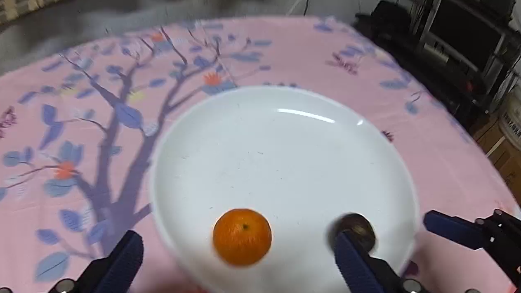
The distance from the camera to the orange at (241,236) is 17.3 centimeters.
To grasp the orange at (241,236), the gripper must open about 4.3 centimeters.
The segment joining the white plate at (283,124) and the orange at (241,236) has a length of 16.2 centimeters.
